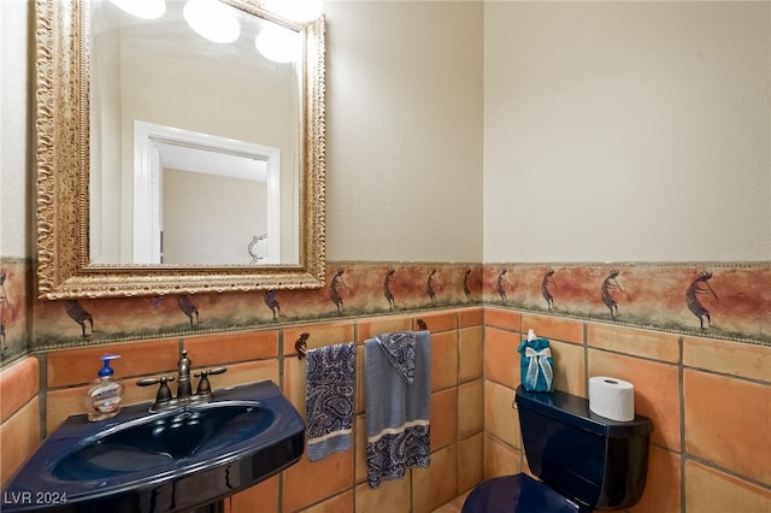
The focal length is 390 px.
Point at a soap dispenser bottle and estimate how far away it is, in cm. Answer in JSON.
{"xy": [104, 393], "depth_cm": 94.6}
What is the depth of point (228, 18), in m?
1.16
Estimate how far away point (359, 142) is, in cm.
137.6
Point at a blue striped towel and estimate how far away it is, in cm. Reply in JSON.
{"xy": [329, 399], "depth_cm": 122.5}
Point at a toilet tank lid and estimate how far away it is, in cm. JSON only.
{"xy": [580, 413], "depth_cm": 119.3}
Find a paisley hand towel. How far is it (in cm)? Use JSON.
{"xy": [396, 404], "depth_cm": 132.5}
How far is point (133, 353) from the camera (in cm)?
100.7
